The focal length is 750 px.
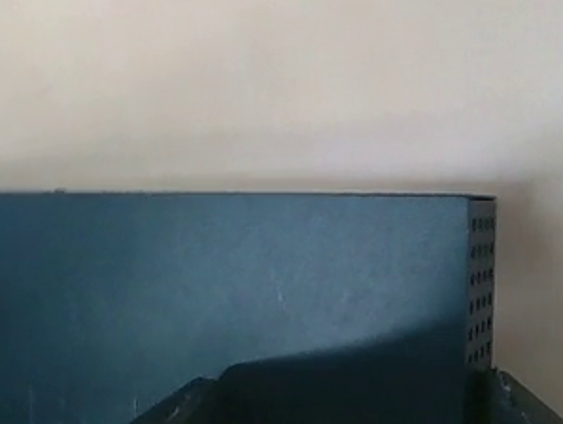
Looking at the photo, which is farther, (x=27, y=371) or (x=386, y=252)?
(x=27, y=371)

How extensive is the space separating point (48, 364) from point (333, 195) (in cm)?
7.7

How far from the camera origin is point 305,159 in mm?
170

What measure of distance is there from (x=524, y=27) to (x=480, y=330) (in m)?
0.061

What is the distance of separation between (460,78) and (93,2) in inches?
3.75

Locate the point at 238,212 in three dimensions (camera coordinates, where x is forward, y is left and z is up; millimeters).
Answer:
(149, 8, 0)

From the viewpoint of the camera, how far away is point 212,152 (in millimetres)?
181

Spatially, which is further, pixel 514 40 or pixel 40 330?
pixel 40 330

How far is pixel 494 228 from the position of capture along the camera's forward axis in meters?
0.146

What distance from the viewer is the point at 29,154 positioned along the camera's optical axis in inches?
8.12

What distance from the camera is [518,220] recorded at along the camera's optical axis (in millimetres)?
148

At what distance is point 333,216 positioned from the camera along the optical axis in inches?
5.53

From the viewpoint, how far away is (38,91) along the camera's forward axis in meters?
0.205

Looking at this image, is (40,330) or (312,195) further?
(40,330)

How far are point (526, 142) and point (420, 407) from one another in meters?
0.057

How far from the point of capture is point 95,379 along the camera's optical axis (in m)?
0.164

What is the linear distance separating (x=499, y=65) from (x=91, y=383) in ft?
0.357

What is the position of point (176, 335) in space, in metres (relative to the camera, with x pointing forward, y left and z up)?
(0.155, 0.021, -0.025)

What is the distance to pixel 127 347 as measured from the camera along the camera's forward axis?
0.160 m

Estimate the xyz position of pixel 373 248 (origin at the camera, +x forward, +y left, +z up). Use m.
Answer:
(0.137, -0.017, -0.007)

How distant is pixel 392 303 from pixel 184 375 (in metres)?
0.047
